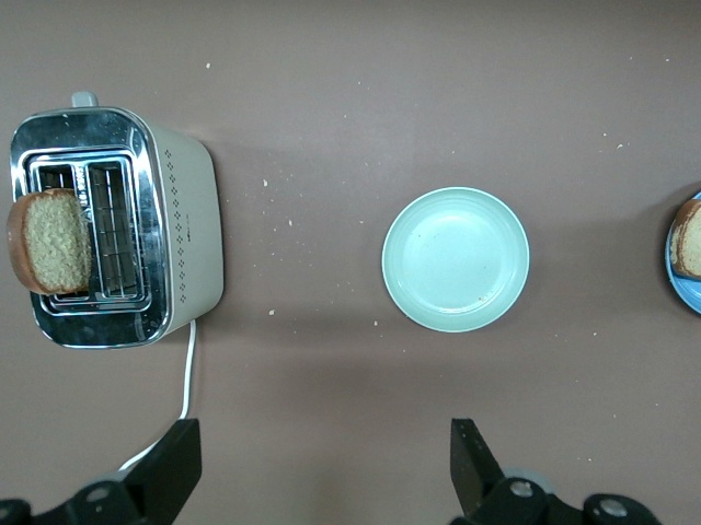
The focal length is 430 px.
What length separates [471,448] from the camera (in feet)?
0.41

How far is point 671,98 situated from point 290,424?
0.70 m

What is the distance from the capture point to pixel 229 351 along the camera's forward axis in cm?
62.7

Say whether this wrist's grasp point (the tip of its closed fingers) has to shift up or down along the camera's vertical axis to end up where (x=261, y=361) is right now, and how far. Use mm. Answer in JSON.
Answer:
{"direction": "down", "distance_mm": 77}

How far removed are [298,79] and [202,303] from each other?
32.6 cm

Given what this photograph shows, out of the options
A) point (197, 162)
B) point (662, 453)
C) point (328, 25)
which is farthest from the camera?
point (662, 453)

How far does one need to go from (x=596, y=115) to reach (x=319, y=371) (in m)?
0.52

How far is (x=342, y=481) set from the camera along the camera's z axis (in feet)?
2.12

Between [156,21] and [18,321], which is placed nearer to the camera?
[156,21]

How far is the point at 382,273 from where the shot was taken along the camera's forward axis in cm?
60.4

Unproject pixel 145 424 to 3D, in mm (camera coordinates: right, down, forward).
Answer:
(-322, 243, 649)

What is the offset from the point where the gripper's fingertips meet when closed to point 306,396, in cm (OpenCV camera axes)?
(-6.1, 13.0, 46.7)

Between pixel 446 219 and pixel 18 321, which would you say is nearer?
pixel 446 219

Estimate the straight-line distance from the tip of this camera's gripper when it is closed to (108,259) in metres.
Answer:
0.38

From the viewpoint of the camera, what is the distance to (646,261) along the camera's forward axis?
0.58 metres

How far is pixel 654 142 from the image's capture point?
22.26 inches

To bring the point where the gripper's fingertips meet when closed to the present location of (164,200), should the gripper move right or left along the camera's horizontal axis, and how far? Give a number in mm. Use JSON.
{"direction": "left", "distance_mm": 183}

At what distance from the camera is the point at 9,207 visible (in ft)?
2.02

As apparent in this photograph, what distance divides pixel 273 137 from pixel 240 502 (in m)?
0.56

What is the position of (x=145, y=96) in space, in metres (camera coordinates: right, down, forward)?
(-0.291, -0.238, 0.588)

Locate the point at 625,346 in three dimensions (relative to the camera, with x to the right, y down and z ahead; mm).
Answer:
(388, 113, 601)

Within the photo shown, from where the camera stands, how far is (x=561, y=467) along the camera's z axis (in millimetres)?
627

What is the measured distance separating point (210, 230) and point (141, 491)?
0.47 m

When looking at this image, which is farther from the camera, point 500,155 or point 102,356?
point 102,356

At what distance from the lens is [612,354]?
0.60 meters

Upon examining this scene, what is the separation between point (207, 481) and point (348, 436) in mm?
235

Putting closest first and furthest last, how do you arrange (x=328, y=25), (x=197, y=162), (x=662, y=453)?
1. (x=197, y=162)
2. (x=328, y=25)
3. (x=662, y=453)
